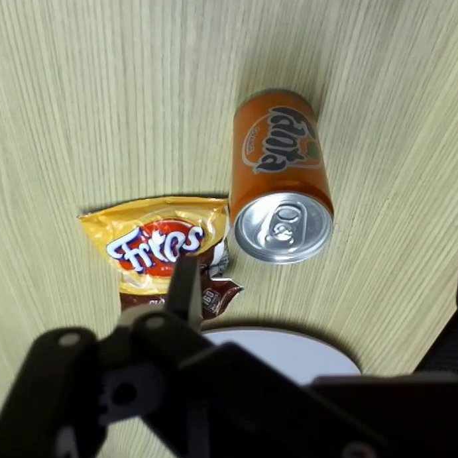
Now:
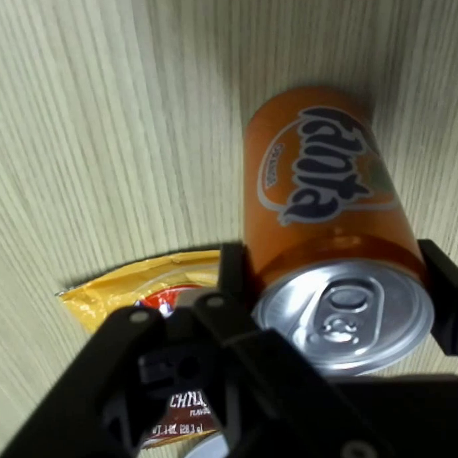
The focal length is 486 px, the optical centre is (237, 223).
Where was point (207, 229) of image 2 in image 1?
[193, 182]
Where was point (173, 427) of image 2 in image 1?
hidden
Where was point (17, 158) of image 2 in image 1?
[72, 116]
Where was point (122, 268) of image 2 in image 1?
[128, 203]
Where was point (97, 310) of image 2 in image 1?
[105, 231]
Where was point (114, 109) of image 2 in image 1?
[146, 93]
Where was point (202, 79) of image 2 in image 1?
[207, 82]
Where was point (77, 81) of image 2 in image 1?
[125, 72]
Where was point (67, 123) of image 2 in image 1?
[112, 98]
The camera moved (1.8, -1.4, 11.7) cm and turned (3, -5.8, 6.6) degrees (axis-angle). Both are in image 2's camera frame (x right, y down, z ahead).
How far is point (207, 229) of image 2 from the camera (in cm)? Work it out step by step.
In image 1: (193, 182)
Lens distortion: small
With the camera's turn undone = (193, 182) rotated by (-3, 5.8, -6.6) degrees = (239, 210)
Parallax in x = 239 - 207 = 32 px
Pixels from centre = 239 - 237 = 2 px
Depth = (focal length * move right - pixels from centre * move ahead) / parallax = (486 * 1.8 - 2 * 11.7) / 32 = (874.8 - 23.4) / 32 = 851.4 / 32 = 26.6 cm
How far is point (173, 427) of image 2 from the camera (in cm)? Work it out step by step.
In image 1: hidden, so can't triangulate
Estimated depth: about 31.7 cm
